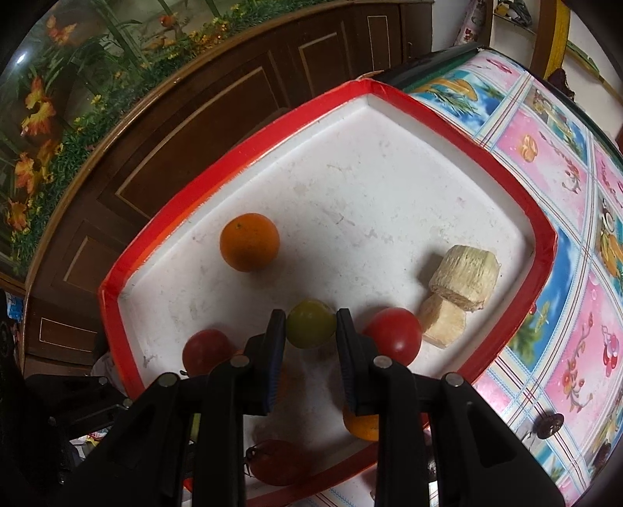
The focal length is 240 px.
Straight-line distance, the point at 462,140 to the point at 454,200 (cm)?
4.5
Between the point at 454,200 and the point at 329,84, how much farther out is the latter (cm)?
76.0
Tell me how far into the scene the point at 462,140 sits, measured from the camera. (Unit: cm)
12.8
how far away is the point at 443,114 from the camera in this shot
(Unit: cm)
17.1
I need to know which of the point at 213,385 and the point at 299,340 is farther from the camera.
point at 299,340
